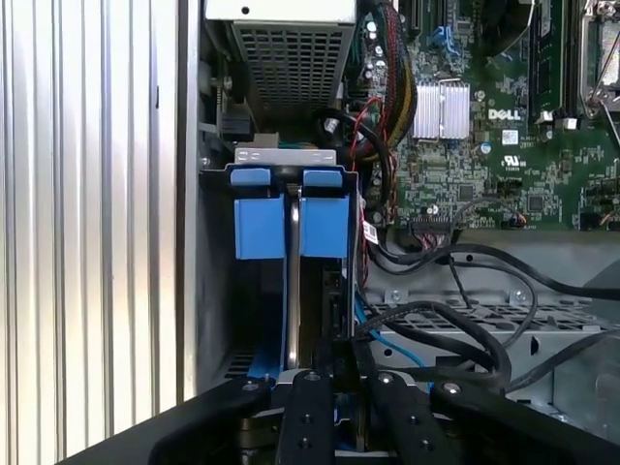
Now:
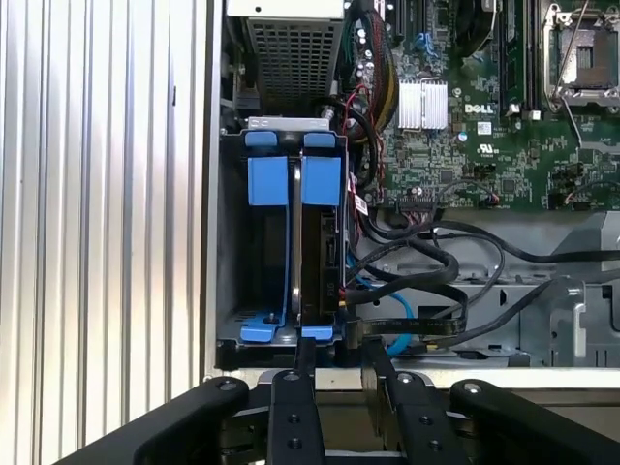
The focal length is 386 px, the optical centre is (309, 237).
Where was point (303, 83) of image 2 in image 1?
[304, 92]
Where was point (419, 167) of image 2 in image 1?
[436, 182]
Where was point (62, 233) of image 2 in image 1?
[34, 256]
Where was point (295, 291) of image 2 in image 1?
[292, 355]
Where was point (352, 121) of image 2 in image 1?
[360, 135]
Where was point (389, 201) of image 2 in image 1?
[401, 220]
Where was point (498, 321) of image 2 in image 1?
[529, 377]
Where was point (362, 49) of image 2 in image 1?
[372, 45]
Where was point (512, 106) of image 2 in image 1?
[545, 113]
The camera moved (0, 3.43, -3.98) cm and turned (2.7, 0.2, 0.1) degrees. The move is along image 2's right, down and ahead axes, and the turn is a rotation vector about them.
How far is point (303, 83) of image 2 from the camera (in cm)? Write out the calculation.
Match in image 1: (304, 92)
Lens distortion: small
Without the rotation = (304, 92) rotated by (-2.7, -0.2, -0.1) degrees = (303, 112)
Shift in y = 112 - 83 = 29 px
Pixels from centre = 112 - 237 = -125 px
Depth = (focal length × move down - pixels from centre × move ahead) / shift = (386 × 3.43 - (-125) × (-3.98)) / 29 = (1323.98 - 497.5) / 29 = 826.48 / 29 = 28.5 cm
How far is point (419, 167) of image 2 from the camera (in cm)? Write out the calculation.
Match in image 1: (436, 182)
Lens distortion: small
Without the rotation = (436, 182) rotated by (-2.7, -0.2, -0.1) degrees = (434, 200)
Shift in y = 200 - 167 = 33 px
Pixels from centre = 200 - 237 = -37 px
Depth = (focal length × move down - pixels from centre × move ahead) / shift = (386 × 3.43 - (-37) × (-3.98)) / 33 = (1323.98 - 147.26) / 33 = 1176.72 / 33 = 35.7 cm
